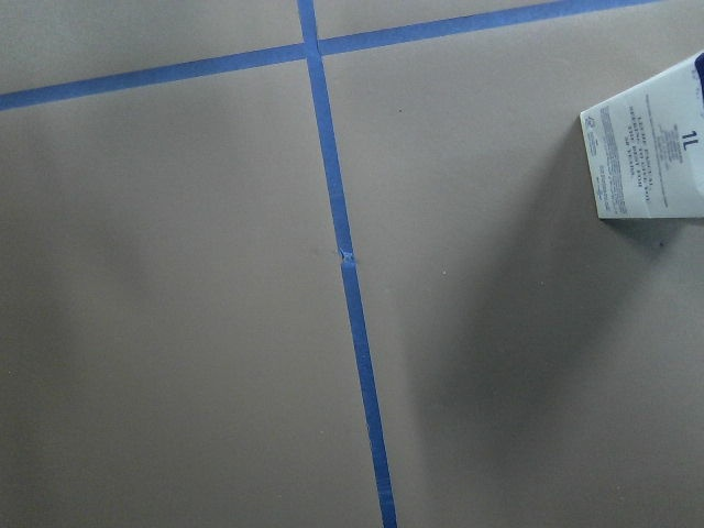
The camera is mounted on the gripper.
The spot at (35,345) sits 336 mm from the camera.
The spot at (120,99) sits 323 mm from the camera.
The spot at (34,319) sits 335 mm from the camera.
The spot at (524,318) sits 336 mm from the camera.
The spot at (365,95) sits 323 mm from the camera.
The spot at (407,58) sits 321 mm from the camera.
